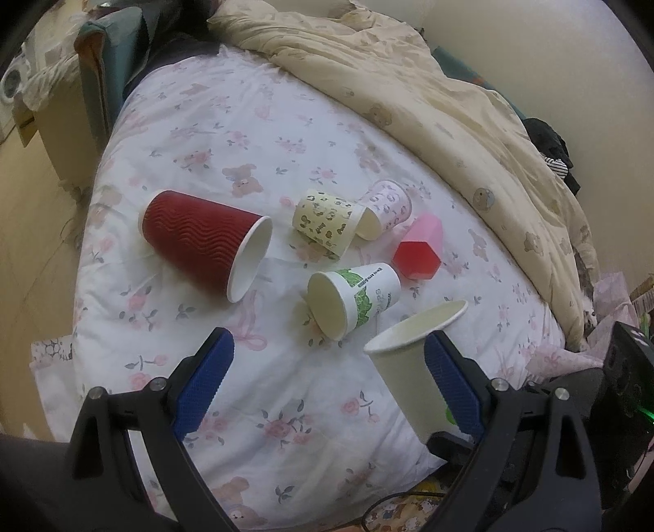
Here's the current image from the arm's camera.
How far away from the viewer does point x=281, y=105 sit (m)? 0.433 m
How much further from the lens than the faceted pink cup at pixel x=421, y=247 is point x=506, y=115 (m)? 0.331 m
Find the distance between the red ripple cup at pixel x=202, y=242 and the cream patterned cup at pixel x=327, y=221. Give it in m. 0.133 m
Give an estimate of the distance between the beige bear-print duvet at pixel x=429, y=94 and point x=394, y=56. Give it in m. 0.420 m
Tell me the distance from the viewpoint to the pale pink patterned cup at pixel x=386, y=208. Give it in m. 0.306 m
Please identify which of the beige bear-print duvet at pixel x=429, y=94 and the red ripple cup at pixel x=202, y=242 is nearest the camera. The red ripple cup
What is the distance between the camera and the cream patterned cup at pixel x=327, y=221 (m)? 0.269 m
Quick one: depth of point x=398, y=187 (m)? 0.325 m
